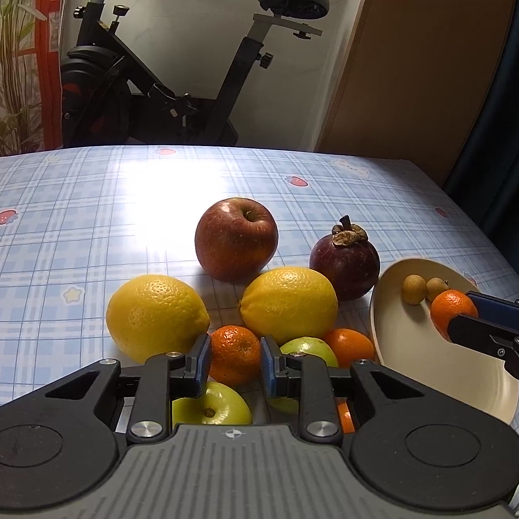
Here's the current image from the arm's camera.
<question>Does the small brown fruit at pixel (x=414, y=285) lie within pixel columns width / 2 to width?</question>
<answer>Yes.</answer>
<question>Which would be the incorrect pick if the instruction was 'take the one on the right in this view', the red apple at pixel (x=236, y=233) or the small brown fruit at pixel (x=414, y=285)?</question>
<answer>The red apple.</answer>
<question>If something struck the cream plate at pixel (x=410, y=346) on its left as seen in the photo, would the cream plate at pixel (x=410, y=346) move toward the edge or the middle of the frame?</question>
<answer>The edge.</answer>
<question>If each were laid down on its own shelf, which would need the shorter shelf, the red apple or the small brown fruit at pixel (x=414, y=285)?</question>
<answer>The small brown fruit.</answer>
